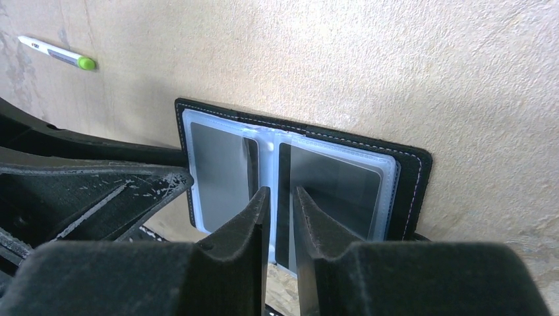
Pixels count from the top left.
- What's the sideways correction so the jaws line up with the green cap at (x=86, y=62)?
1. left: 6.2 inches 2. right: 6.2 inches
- 1. left: 6.2 inches
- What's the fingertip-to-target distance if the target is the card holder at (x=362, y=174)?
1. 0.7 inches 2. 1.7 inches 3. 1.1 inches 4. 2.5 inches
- 2. 1.7 inches
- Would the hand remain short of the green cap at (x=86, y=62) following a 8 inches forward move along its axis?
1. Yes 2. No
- 2. No
